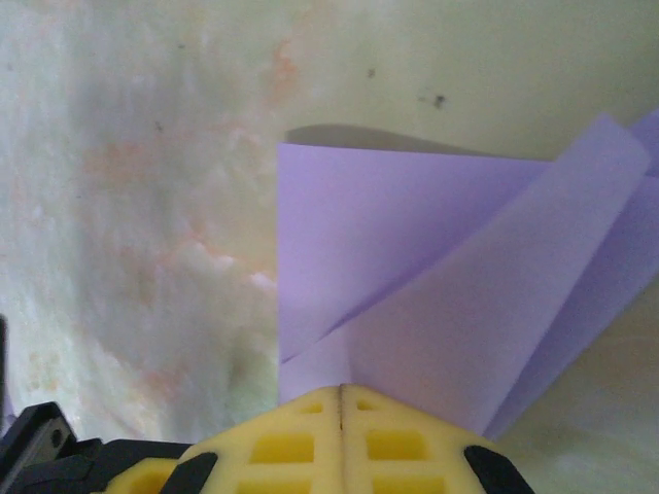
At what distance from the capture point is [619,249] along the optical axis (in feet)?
0.200

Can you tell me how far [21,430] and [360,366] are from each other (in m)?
0.122

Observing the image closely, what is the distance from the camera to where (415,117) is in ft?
0.259

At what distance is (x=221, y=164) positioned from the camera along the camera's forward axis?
0.123 m

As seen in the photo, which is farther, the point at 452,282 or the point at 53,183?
the point at 53,183

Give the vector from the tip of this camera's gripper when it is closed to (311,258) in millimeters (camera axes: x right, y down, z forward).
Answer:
(-7, -34, 12)

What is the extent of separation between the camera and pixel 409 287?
0.085 metres

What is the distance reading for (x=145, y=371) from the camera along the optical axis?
0.193m

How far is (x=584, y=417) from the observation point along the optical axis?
0.225 feet

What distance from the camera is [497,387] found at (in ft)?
0.252

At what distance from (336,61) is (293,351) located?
0.256 ft

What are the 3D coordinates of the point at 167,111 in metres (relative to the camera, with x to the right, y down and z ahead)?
(-0.057, -0.047, 0.137)

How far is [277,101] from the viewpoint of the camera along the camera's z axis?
10.2 centimetres

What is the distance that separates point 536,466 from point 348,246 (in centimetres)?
5.9

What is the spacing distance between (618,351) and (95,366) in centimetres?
27.1

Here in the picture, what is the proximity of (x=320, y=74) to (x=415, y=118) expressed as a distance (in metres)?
0.027

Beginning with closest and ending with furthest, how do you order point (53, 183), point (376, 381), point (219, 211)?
point (376, 381) → point (219, 211) → point (53, 183)

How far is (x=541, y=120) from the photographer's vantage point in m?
0.065

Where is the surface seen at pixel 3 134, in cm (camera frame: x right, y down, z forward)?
(-23.7, -8.2, 28.6)

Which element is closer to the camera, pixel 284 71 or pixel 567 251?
pixel 567 251

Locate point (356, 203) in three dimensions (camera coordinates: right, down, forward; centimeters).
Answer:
(0.6, -1.0, 9.2)

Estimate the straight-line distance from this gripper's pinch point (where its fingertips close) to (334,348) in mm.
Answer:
15

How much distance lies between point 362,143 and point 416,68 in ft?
0.061

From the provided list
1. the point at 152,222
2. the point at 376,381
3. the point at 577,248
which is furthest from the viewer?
the point at 152,222

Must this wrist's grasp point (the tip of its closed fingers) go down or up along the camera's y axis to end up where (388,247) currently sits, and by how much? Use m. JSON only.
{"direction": "up", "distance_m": 0.037}

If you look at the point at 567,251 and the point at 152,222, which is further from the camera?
the point at 152,222

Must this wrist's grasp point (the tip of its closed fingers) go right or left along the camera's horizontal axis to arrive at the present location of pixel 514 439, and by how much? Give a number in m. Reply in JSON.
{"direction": "right", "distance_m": 0.034}
